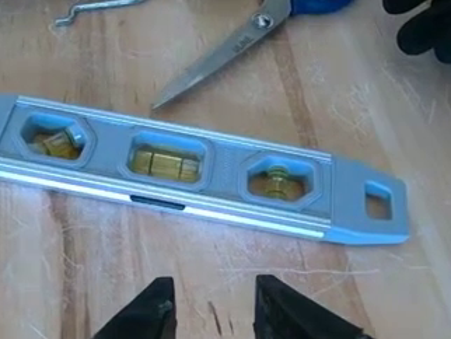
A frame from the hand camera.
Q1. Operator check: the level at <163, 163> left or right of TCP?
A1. Confirmed: left.

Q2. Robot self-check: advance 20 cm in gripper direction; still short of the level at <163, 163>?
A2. no

